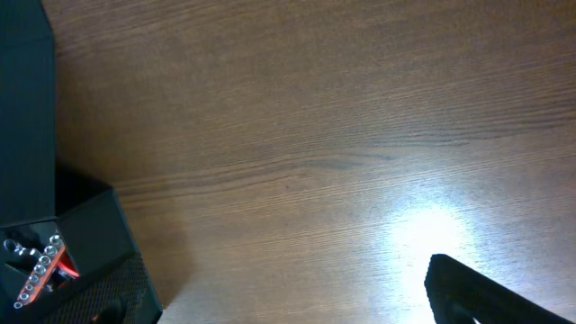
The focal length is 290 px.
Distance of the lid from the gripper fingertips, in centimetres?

About 35.7 cm straight-line.

